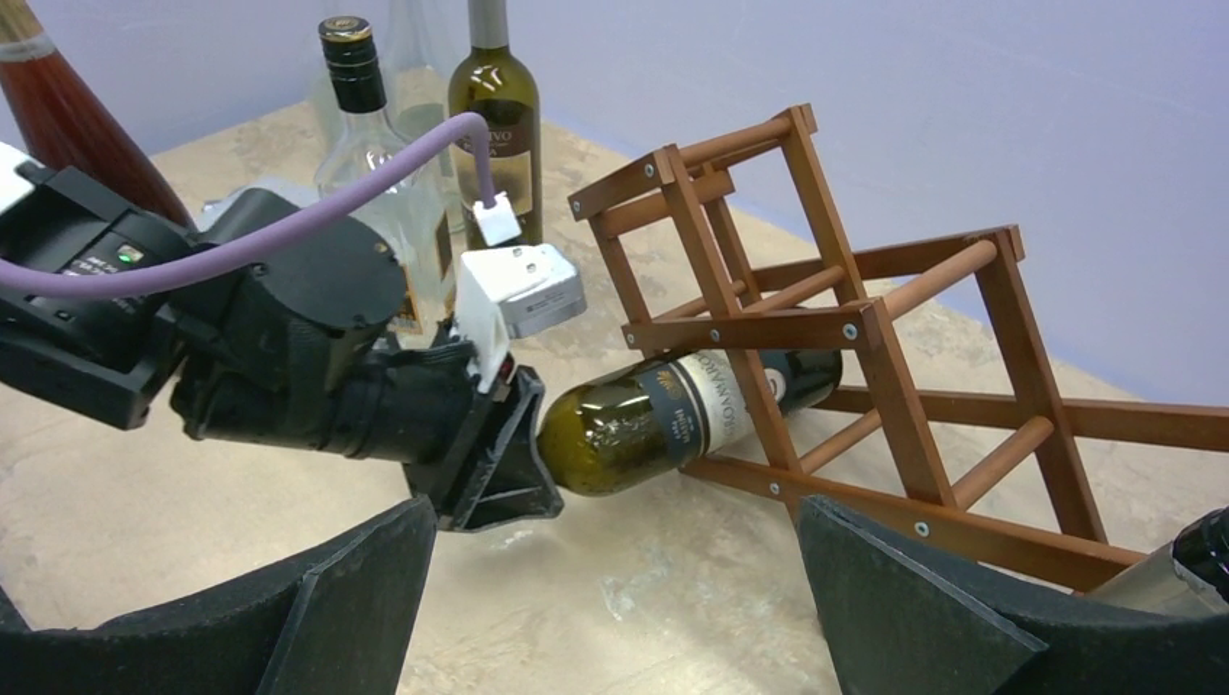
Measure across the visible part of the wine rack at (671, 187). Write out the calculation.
Physical size ≈ 35.7 cm
Opposite edges: (579, 190), (1090, 490)
Size in the image = sqrt((1090 - 579)^2 + (490 - 190)^2) = 593 px
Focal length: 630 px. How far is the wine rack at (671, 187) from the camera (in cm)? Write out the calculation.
Depth = focal length * physical size / size in the image = 630 * 35.7 / 593 = 37.9 cm
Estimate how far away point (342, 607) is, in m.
0.10
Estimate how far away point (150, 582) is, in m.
0.41
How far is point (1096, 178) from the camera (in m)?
0.53
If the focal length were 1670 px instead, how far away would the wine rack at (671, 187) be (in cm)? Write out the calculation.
Depth = focal length * physical size / size in the image = 1670 * 35.7 / 593 = 100.5 cm
